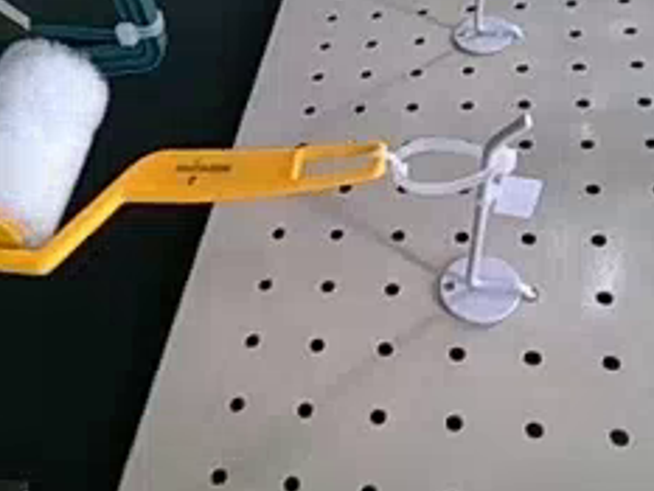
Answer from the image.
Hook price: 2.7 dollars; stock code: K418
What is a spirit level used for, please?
A spirit level is used to check whether a surface is perfectly horizontal or vertical.
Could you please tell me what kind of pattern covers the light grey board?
Rows of dark round holes
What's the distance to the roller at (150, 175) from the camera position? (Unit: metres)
0.213 m
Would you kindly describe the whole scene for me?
A light grey board with holes fills much of the view, with metal hooks on round bases fixed to it. A yellow handle is attached to a white loop on one of the hooks, and a fluffy white roller is at the left. The area beyond the board is dark, with a dark teal object near the top left.
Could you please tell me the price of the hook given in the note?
2.7 dollars
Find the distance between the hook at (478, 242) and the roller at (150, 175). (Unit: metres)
0.120 m
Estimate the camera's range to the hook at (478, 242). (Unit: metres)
0.224 m
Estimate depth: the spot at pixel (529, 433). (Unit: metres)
0.223 m
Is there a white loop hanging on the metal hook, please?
Yes, a white loop is hanging on the metal hook.
